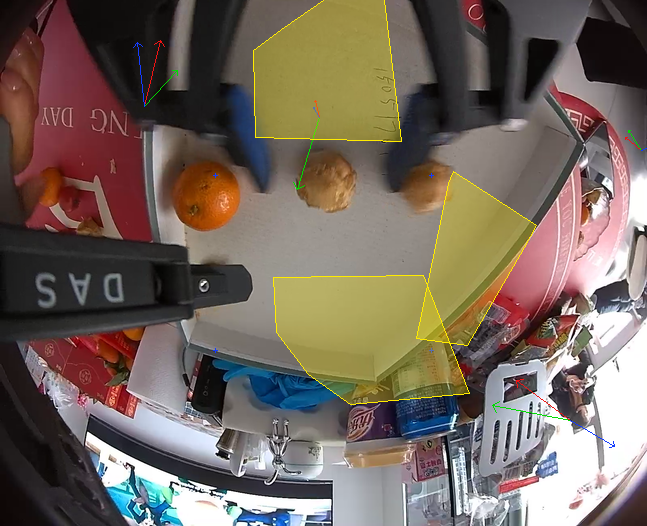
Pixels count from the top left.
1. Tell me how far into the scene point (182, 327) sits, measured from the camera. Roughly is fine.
Approx. 0.19 metres.
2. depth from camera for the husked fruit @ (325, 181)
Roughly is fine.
Approx. 0.11 metres.
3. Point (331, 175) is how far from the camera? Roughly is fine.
Approx. 0.11 metres.
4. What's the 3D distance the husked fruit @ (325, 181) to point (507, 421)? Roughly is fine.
Approx. 0.30 metres.
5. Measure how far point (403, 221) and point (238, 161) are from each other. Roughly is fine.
Approx. 0.10 metres.
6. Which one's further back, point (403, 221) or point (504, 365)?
Point (504, 365).
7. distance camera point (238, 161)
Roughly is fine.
Approx. 0.09 metres.
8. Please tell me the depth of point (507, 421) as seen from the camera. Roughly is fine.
Approx. 0.17 metres.
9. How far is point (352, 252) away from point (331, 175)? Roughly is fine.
Approx. 0.07 metres.
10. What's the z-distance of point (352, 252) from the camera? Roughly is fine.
Approx. 0.16 metres.
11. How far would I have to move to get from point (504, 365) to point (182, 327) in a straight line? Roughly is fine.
Approx. 0.33 metres.
